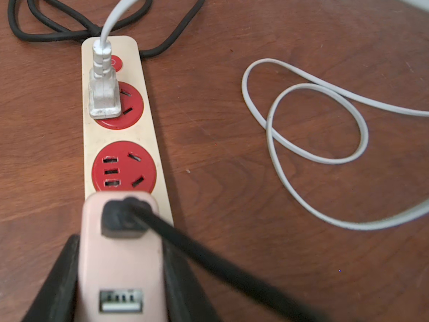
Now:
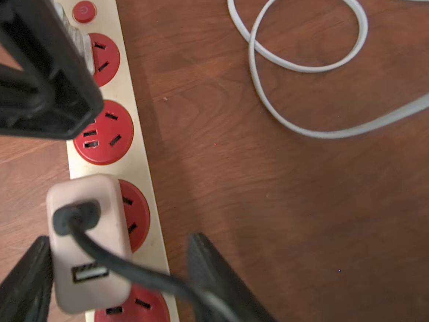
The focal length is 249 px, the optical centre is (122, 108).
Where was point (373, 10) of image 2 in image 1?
[367, 116]
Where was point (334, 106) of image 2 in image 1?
[353, 199]
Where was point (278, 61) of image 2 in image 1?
[294, 148]
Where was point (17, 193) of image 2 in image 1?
[12, 262]
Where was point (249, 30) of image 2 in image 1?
[265, 117]
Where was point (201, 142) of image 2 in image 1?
[227, 222]
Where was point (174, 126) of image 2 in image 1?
[198, 200]
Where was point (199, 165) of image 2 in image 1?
[226, 248]
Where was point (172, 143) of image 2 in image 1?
[196, 219]
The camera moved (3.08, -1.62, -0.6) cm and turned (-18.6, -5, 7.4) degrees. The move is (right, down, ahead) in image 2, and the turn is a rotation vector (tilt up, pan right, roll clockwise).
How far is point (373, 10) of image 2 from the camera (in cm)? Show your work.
In image 1: (367, 116)
Lens distortion: small, but non-square pixels can throw off triangulation
Estimated depth ≈ 17.4 cm
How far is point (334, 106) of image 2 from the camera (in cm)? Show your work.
In image 1: (353, 199)
Lens distortion: small, but non-square pixels can throw off triangulation
Estimated depth ≈ 16.1 cm
